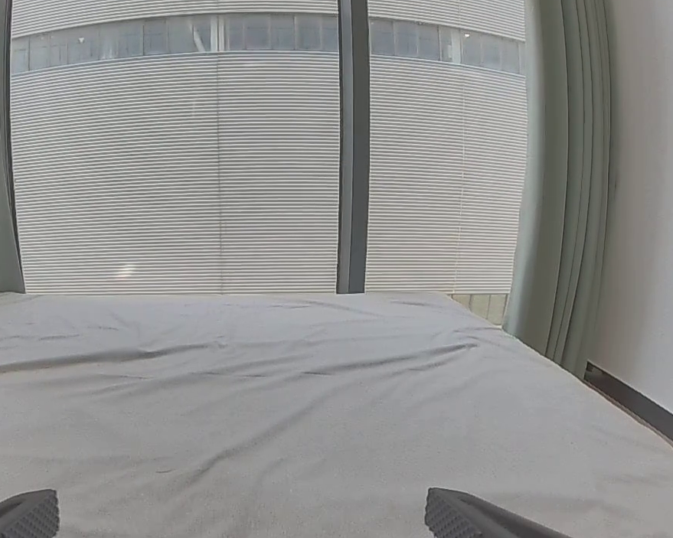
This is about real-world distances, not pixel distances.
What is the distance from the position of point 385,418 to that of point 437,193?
110.4 cm

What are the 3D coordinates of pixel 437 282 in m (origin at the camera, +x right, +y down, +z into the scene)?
(0.412, 0.050, 1.638)

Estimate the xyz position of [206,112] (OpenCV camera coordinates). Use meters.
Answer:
(-0.482, -0.614, 1.432)

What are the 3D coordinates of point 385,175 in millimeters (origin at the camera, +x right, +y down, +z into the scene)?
(192, -353, 1527)

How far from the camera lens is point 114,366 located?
765 millimetres

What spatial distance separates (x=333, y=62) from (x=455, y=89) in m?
0.492

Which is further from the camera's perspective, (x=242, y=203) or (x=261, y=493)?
(x=242, y=203)

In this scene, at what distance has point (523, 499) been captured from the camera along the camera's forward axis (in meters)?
0.482

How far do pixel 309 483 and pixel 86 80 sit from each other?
1.613m

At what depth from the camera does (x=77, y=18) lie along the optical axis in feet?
4.035

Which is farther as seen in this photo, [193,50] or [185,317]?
[193,50]

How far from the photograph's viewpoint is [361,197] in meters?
1.499

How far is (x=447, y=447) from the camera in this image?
0.603 metres

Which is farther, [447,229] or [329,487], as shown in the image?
[447,229]

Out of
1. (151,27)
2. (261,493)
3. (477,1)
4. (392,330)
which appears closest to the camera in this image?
(261,493)

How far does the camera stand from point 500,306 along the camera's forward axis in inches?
67.23

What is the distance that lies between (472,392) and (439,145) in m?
1.058

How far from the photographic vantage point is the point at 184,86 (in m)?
1.394

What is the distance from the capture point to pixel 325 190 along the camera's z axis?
160.3 centimetres

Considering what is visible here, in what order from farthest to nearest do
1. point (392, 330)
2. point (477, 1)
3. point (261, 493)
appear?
point (477, 1) → point (392, 330) → point (261, 493)

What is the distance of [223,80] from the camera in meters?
1.427

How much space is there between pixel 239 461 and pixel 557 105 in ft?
5.502

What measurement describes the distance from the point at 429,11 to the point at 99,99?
1.365 meters
